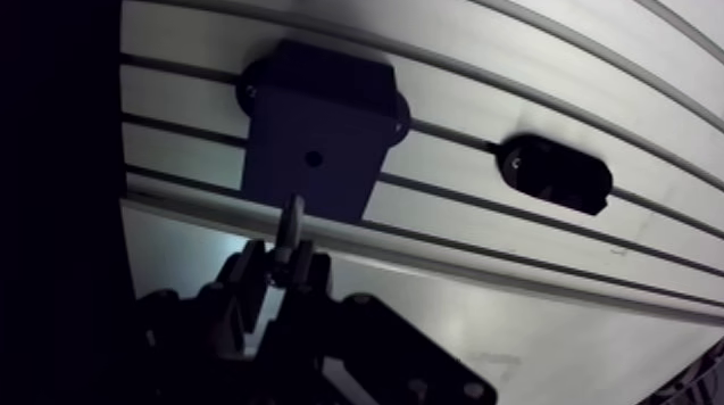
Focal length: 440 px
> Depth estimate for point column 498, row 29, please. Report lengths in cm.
Close to 25.0 centimeters.
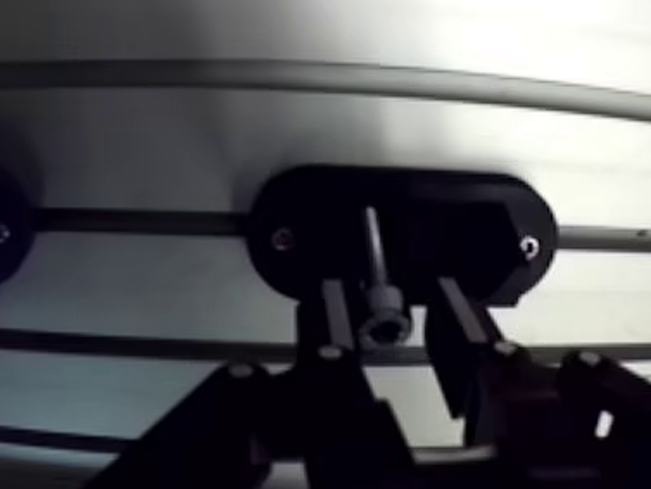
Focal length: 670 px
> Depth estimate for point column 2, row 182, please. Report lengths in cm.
Close to 20.0 centimeters.
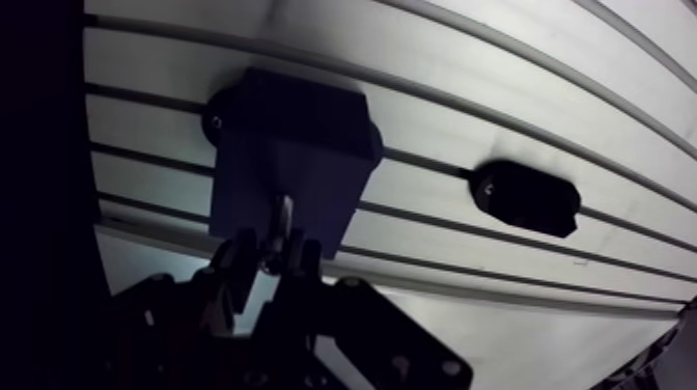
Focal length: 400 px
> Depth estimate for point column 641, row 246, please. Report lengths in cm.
Close to 34.4 centimeters.
